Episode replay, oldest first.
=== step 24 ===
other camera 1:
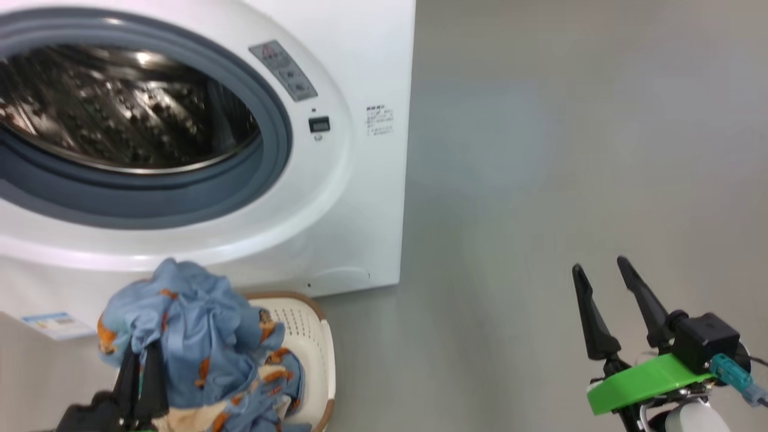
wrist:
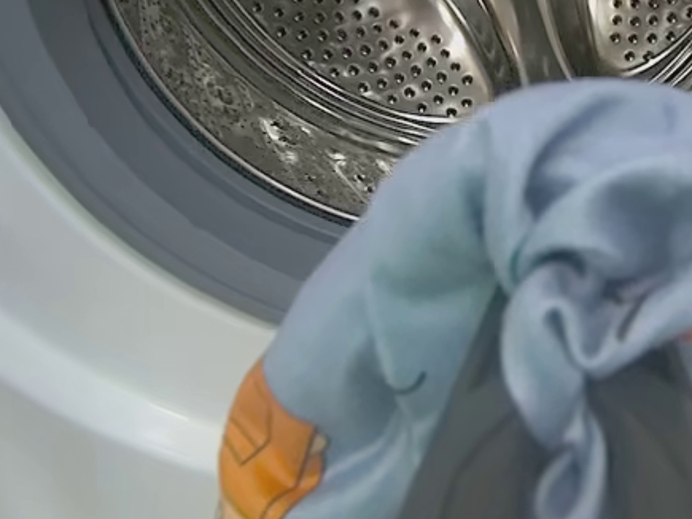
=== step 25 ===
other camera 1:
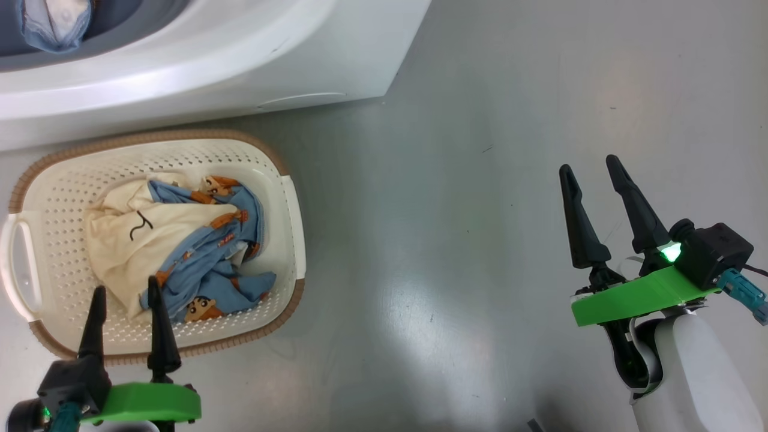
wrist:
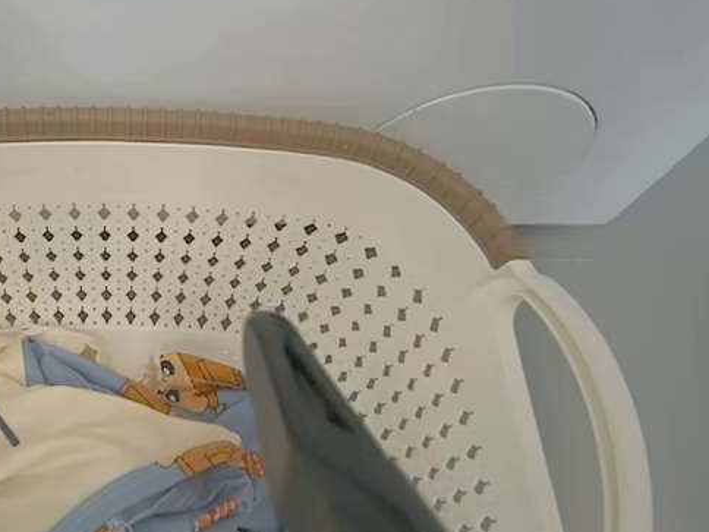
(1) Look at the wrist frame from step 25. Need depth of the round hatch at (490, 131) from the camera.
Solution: 36 centimeters
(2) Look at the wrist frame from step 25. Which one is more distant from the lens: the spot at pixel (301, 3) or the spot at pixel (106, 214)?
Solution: the spot at pixel (106, 214)
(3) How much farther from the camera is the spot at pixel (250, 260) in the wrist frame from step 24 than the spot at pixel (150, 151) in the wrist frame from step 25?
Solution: 9 centimeters
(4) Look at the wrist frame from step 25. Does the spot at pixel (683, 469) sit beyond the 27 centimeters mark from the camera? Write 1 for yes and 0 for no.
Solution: 1
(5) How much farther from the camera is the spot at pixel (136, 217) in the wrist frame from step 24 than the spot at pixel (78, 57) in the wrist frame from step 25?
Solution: 10 centimeters
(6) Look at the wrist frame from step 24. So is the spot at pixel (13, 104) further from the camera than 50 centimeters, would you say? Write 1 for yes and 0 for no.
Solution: 0
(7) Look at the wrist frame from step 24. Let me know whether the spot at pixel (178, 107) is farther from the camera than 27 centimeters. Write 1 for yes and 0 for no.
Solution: 1
